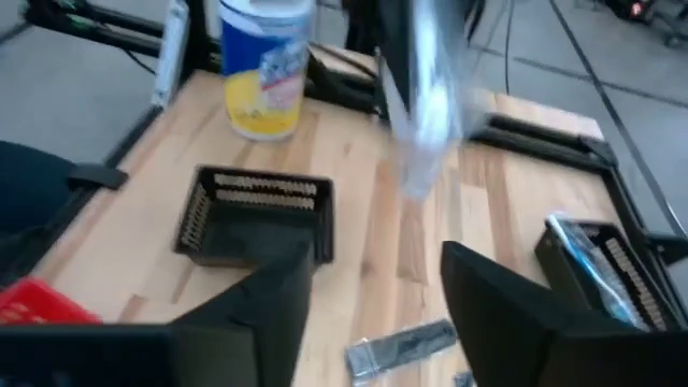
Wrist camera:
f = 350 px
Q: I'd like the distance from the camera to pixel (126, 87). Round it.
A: 170 cm
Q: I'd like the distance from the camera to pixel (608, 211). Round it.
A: 56 cm
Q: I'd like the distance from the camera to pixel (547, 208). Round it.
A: 54 cm
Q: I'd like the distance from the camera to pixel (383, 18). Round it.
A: 16 cm
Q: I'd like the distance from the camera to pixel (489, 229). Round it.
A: 49 cm
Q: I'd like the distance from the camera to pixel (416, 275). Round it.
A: 42 cm
